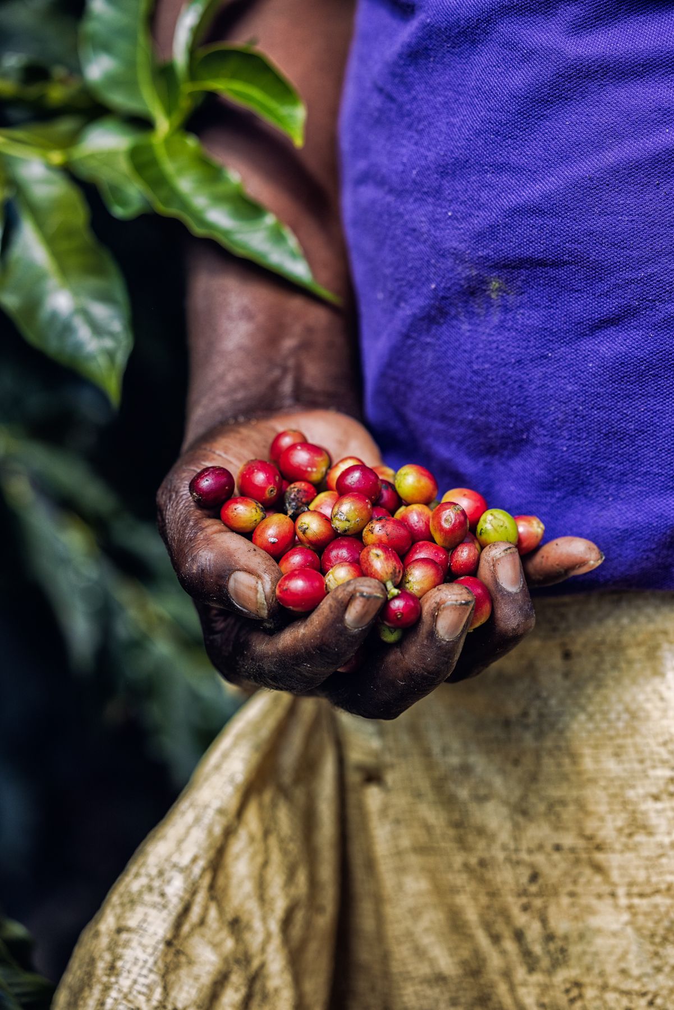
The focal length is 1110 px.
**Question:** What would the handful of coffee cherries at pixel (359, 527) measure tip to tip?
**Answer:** 100 millimeters.

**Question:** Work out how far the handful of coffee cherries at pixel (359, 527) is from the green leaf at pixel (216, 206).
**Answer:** 135 millimeters.

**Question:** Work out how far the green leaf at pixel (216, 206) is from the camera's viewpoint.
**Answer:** 383 millimeters.

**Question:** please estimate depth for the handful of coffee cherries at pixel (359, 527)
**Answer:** 321 millimeters.

